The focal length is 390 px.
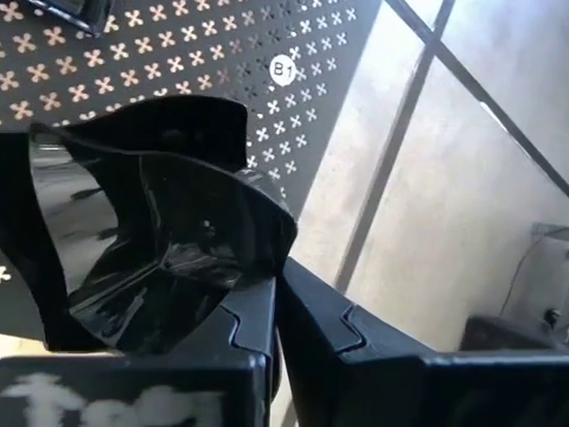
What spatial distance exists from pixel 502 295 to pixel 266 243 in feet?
9.04

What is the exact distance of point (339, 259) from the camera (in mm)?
1641

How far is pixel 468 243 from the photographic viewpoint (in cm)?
217.8

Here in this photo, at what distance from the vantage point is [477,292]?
7.536 feet

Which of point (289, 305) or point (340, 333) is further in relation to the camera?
point (289, 305)

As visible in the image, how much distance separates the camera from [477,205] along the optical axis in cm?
217.1

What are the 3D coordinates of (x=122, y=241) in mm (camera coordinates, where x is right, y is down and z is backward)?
(-49, 8, -113)

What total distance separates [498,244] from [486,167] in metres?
0.49

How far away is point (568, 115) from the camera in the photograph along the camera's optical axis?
262.3 cm

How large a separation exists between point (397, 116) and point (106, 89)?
1697 millimetres

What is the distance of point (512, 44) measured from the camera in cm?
215.9

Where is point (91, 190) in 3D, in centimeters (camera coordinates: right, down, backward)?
(-5.7, -0.7, -10.9)

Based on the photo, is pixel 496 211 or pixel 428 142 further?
pixel 496 211

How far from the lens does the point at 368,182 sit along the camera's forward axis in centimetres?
167.0

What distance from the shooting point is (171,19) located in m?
0.17

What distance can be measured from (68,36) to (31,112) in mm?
34

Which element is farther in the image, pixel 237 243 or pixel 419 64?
pixel 419 64

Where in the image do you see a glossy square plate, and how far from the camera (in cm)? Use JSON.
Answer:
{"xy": [153, 237], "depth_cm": 11.1}
